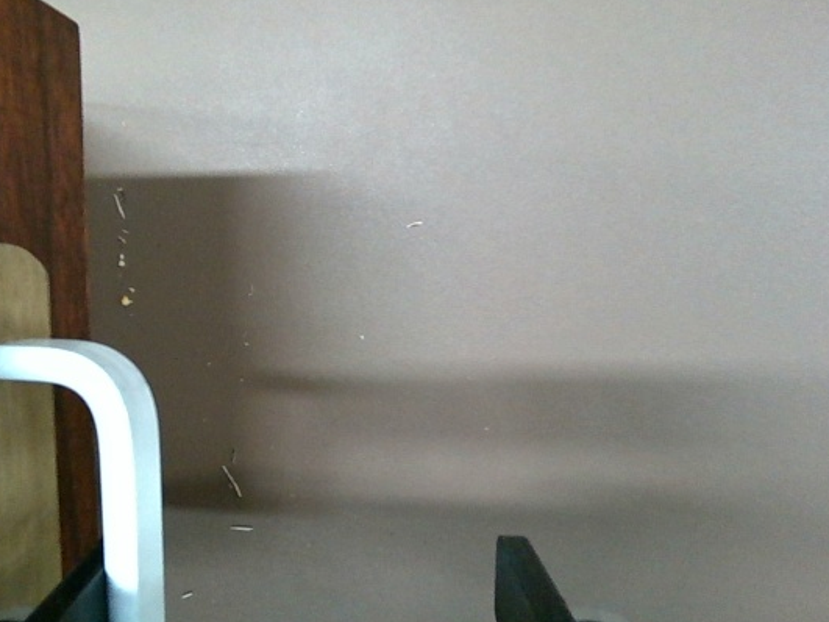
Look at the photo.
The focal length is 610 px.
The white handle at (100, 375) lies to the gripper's left.
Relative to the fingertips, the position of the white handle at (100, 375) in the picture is higher.
